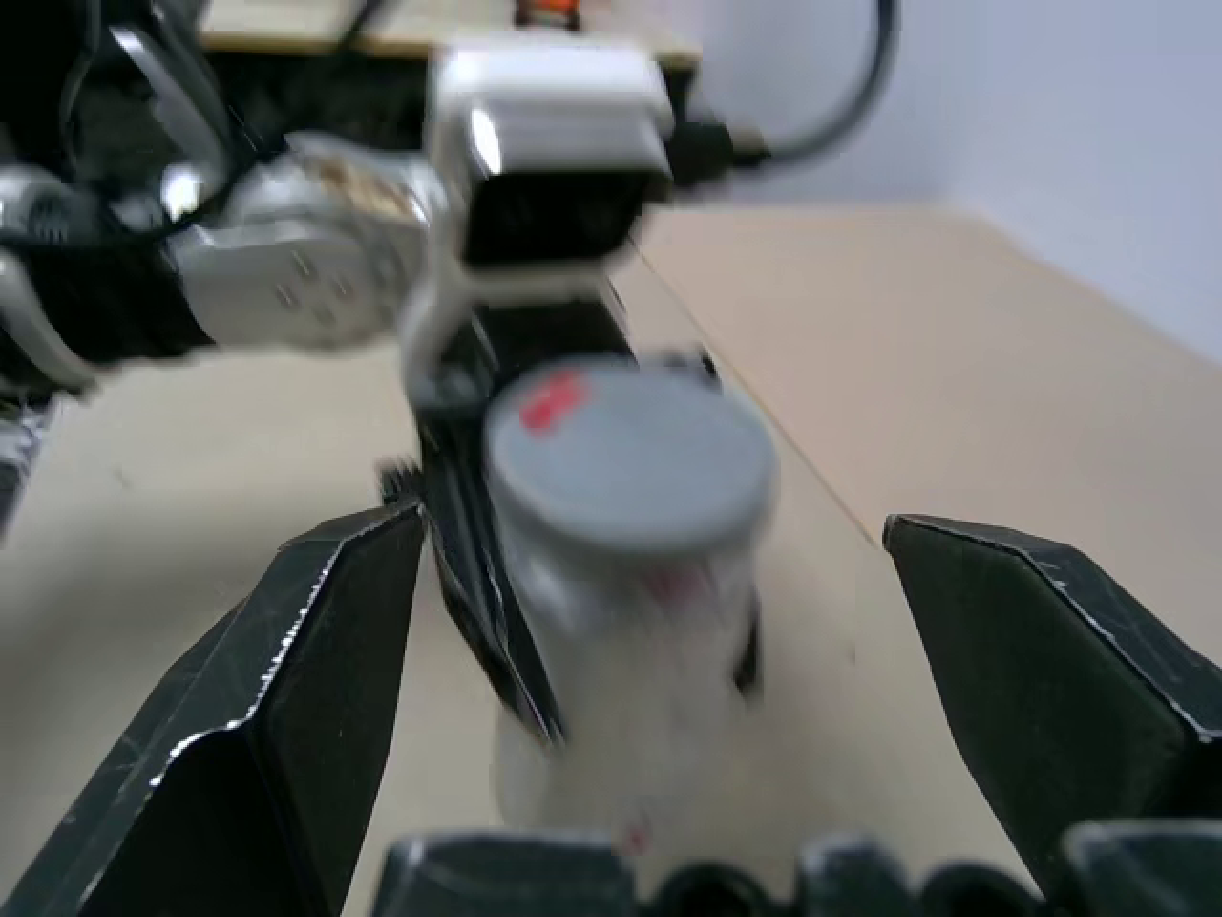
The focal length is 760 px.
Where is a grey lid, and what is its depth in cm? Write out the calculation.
Position in the image: (646, 467)
Edges: (488, 453), (774, 467)
Size in the image = √((774 - 488)² + (467 - 453)²) = 286 px
Actual size ≈ 4.6 cm
Distance = focal length × actual size / size in the image = 760 × 4.6 / 286 = 12.2 cm
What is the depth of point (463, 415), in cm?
16.9
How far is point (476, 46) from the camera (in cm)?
14.3
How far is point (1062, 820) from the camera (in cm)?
6.8
